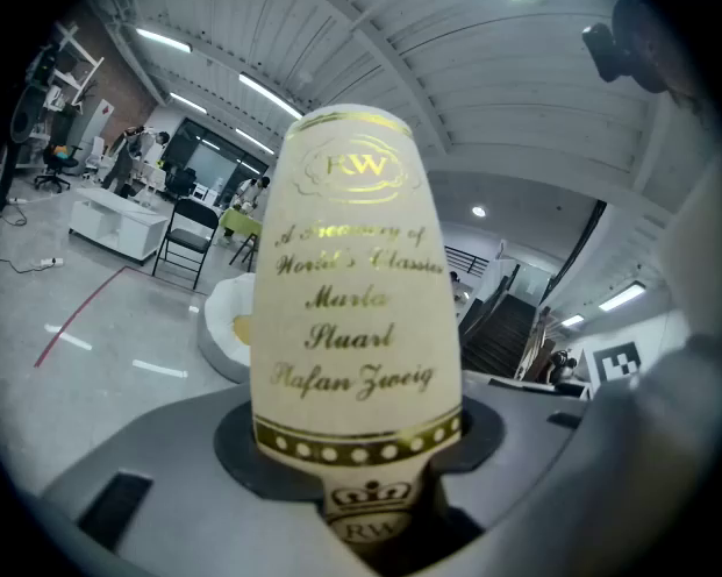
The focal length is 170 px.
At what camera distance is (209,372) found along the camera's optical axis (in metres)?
0.78

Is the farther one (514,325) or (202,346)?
(514,325)

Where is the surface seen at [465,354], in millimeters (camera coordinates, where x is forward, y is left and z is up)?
(3220, -2163, -1370)

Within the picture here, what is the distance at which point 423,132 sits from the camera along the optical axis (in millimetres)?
1762

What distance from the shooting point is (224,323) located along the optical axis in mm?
964

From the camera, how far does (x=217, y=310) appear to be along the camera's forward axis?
944 mm

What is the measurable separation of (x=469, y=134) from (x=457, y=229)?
7.00 m

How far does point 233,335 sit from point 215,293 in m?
0.32

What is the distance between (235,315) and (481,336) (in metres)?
4.67

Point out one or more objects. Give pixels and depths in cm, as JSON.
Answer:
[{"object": "seat", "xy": [227, 326], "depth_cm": 97.5}]

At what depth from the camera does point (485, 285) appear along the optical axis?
3056mm

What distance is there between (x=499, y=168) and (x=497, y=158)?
0.372 ft

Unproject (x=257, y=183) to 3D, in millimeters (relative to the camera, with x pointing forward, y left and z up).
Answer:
(3278, 2349, 2386)

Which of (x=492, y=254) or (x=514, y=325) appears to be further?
(x=492, y=254)

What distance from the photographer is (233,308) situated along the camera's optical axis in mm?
1084

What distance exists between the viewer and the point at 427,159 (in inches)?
78.57

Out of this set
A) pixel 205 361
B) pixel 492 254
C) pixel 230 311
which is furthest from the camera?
pixel 492 254

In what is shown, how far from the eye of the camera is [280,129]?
10.200 ft
